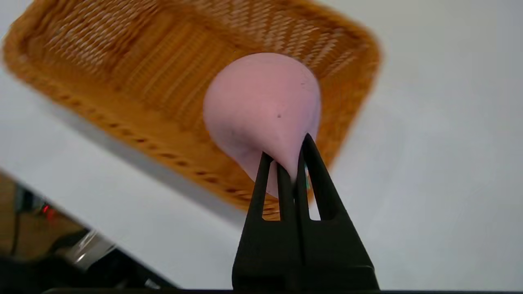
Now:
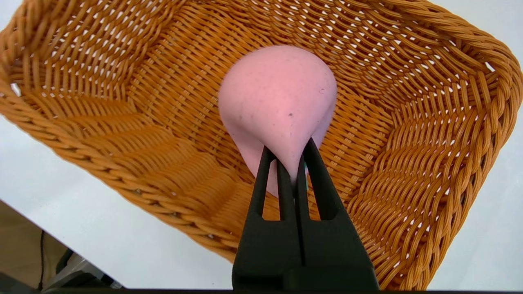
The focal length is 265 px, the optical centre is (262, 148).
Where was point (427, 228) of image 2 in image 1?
hidden
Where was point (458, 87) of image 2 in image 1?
[347, 67]
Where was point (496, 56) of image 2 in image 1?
[362, 42]
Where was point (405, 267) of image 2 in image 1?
hidden
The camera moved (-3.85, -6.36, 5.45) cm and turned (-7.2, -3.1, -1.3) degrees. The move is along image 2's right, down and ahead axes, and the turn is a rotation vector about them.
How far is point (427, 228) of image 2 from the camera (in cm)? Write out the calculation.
Same point in image 1: hidden, so can't triangulate
Depth by eye ≈ 14.5 cm
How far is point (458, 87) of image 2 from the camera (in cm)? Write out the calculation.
Same point in image 1: (347, 67)
Lens distortion: small
Without the rotation = (347, 67) rotated by (7.2, 3.1, 1.3) degrees = (370, 29)
Shift in x = 370 - 458 = -88 px
Pixels from centre = 370 - 262 = 108 px
Depth = (focal length · move right - pixels from centre · move ahead) / shift = (265 · (-3.85) - 108 · 5.45) / (-88) = (-1020.25 - 588.6) / (-88) = -1608.85 / (-88) = 18.3 cm
